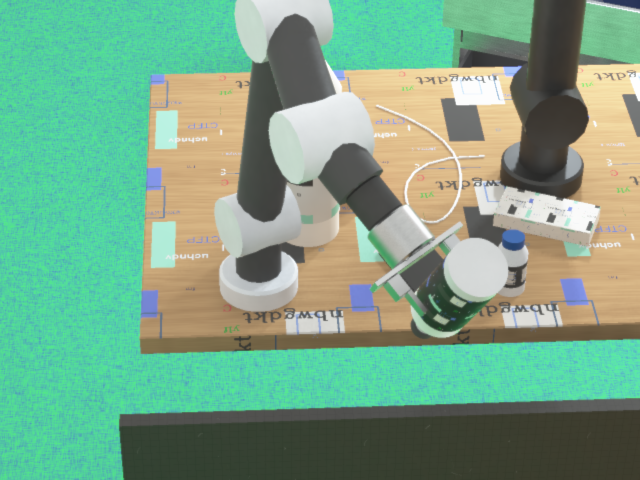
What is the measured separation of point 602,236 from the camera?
240.7 centimetres

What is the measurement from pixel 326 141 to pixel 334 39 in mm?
2712

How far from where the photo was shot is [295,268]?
2.287 meters

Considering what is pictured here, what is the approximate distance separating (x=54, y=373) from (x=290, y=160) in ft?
5.638

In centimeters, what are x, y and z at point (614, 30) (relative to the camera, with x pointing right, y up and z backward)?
(60.9, 43.3, -353.1)

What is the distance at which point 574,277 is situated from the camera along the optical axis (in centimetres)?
233.3

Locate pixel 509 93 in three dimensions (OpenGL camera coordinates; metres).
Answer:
(0.300, 0.232, -2.702)

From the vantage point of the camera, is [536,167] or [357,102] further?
[536,167]

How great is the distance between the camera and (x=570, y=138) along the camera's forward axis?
7.925ft

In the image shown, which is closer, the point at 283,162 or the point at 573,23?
the point at 283,162

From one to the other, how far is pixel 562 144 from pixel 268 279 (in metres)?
0.479

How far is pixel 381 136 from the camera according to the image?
102.42 inches

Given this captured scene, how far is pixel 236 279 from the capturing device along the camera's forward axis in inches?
89.22

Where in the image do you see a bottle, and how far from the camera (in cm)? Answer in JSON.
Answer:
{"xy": [514, 262], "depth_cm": 226.2}

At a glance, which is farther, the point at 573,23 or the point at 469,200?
the point at 469,200

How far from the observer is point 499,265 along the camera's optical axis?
5.713 ft

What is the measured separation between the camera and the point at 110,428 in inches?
130.62

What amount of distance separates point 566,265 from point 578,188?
0.580ft
